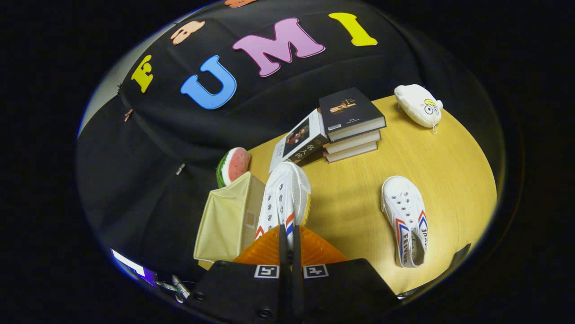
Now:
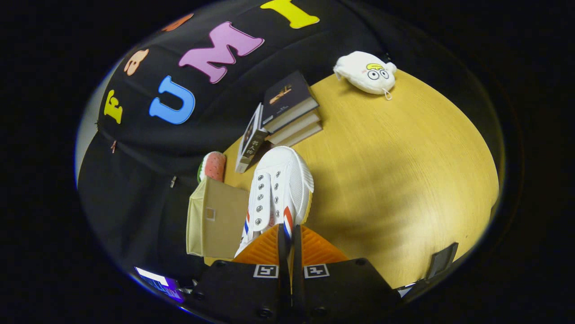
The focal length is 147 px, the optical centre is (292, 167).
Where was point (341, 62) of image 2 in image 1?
[400, 91]
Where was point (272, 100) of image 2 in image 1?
[333, 109]
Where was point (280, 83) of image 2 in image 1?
[337, 94]
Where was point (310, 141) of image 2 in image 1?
[364, 158]
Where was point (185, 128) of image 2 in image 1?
[213, 115]
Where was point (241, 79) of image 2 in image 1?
[290, 81]
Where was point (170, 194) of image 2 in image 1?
[172, 181]
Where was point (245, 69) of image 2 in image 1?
[298, 71]
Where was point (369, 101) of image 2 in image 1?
[417, 131]
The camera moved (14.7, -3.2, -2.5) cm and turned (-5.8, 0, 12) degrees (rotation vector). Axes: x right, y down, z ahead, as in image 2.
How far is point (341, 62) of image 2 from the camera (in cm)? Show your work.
Same point in image 1: (400, 91)
Lens distortion: too large to triangulate
Depth: about 30.8 cm
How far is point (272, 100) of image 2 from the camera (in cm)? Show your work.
Same point in image 1: (333, 109)
Lens distortion: too large to triangulate
Depth: about 43.4 cm
